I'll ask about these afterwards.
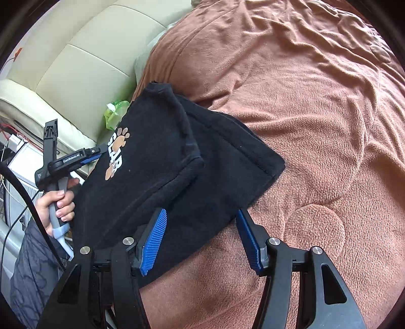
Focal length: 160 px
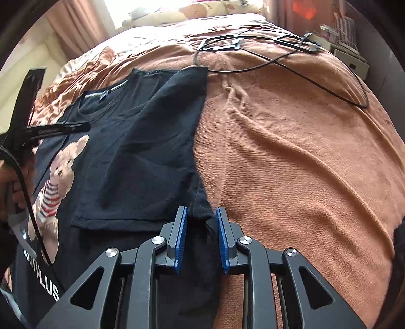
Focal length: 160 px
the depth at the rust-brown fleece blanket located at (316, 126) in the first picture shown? From the lens, the rust-brown fleece blanket located at (316, 126) in the first picture shown is about 14.3 centimetres away.
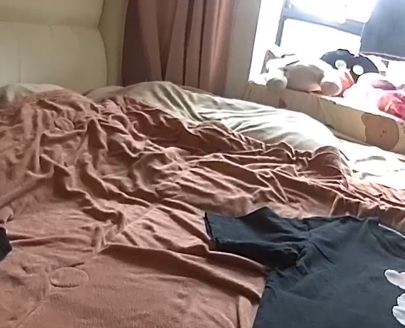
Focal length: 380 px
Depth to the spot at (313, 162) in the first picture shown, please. The z-distance from the camera to the spot at (313, 162) in the first picture shown is 13.5 centimetres.
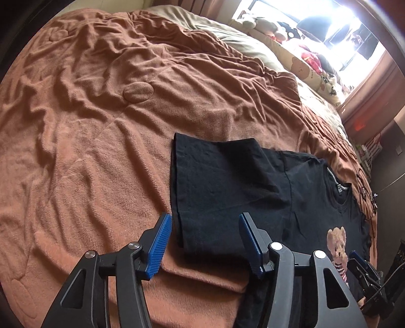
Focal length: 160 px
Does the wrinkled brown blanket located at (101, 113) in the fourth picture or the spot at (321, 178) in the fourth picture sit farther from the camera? Measured from the camera, the farther of the wrinkled brown blanket located at (101, 113) in the fourth picture and the spot at (321, 178) in the fourth picture is the spot at (321, 178) in the fourth picture.
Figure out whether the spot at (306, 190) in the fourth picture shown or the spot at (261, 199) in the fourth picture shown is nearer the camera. The spot at (261, 199) in the fourth picture shown and the spot at (306, 190) in the fourth picture shown differ in depth, and the closer of them is the spot at (261, 199) in the fourth picture shown.
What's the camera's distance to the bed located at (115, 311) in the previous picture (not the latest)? From the lens, the bed located at (115, 311) in the previous picture (not the latest) is about 41.0 centimetres away.
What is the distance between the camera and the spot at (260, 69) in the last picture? The camera sees the spot at (260, 69) in the last picture at a depth of 42.9 centimetres.
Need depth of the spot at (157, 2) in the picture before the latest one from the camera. The depth of the spot at (157, 2) in the picture before the latest one is 165.5 centimetres.
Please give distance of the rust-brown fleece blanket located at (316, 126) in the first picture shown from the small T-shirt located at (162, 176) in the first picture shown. Going straight from the rust-brown fleece blanket located at (316, 126) in the first picture shown to the small T-shirt located at (162, 176) in the first picture shown covers 18.2 centimetres.
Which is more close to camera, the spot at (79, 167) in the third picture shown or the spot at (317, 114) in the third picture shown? Looking at the spot at (79, 167) in the third picture shown and the spot at (317, 114) in the third picture shown, the camera sits closer to the spot at (79, 167) in the third picture shown.
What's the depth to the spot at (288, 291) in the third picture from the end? The camera sees the spot at (288, 291) in the third picture from the end at a depth of 4.7 centimetres.
